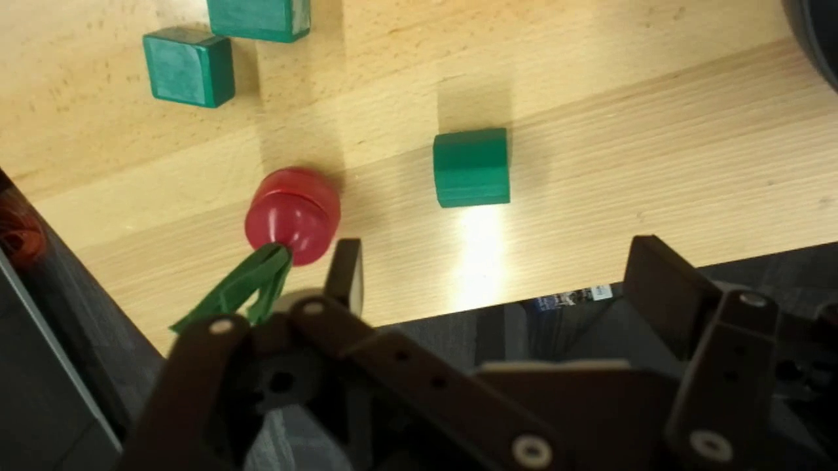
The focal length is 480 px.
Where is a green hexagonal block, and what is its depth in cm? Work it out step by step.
Position in the image: (472, 168)
Endpoints: (468, 130), (474, 205)
Span in pixels = √((474 − 468)² + (205 − 130)²) = 75 px
Real span ≈ 3.9 cm
Distance = focal length × real span / span in pixels = 480 × 3.9 / 75 = 25.0 cm
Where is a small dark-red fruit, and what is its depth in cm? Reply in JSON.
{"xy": [294, 212], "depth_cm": 25.1}
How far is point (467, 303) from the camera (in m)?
0.332
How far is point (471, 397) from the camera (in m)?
0.076
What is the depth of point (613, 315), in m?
1.391
